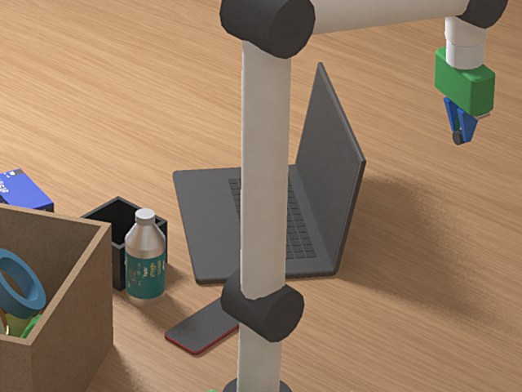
**Question:** Looking at this photo, what's the depth of the phone at pixel x=202, y=329?
Options: 3.4 ft | 7.2 ft
**Answer:** 7.2 ft

**Question:** Between the bottle at pixel x=145, y=261 and the spot at pixel x=77, y=172, which is at greater depth?
Options: the bottle at pixel x=145, y=261 | the spot at pixel x=77, y=172
**Answer:** the spot at pixel x=77, y=172

**Question:** How far is the spot at pixel x=368, y=232 to the bottle at pixel x=145, y=261?
Options: 0.6 ft | 0.9 ft | 2.4 ft | 1.5 ft
**Answer:** 1.5 ft

**Question:** camera to the spot at pixel x=95, y=197 distance pls
Options: 5.1 ft | 8.3 ft | 3.2 ft
**Answer:** 8.3 ft

**Question:** Would you say the laptop at pixel x=309, y=198 or the spot at pixel x=43, y=287 is farther from the camera?
Options: the spot at pixel x=43, y=287 | the laptop at pixel x=309, y=198
**Answer:** the laptop at pixel x=309, y=198

**Question:** Figure out whether the spot at pixel x=276, y=13 or the spot at pixel x=368, y=232 is nearer the camera.
Options: the spot at pixel x=368, y=232 | the spot at pixel x=276, y=13
**Answer:** the spot at pixel x=276, y=13

**Question:** Depth of the spot at pixel x=178, y=308 from the viewer?
Options: 4.1 ft | 7.4 ft
**Answer:** 7.4 ft

